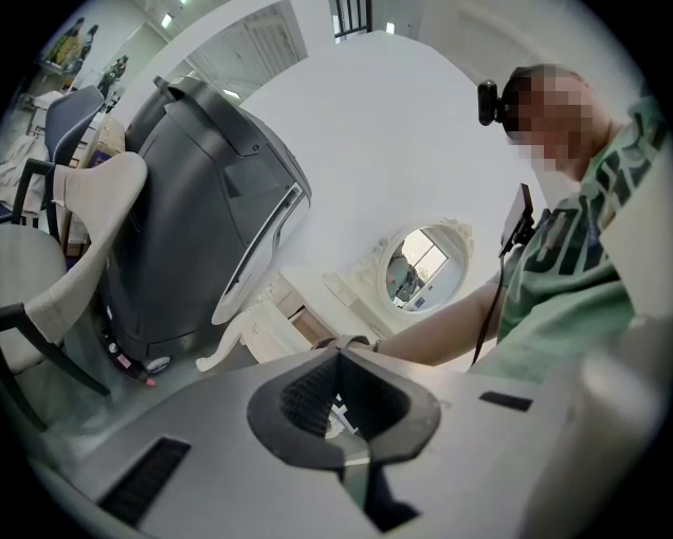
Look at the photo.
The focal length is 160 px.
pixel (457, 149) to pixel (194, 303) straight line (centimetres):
167.8
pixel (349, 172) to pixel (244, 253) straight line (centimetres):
78.1
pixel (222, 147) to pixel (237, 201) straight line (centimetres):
14.1
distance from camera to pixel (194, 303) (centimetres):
45.1
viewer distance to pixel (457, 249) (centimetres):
86.2
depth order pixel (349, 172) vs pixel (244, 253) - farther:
pixel (349, 172)
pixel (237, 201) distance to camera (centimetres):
35.6
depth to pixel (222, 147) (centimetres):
23.9
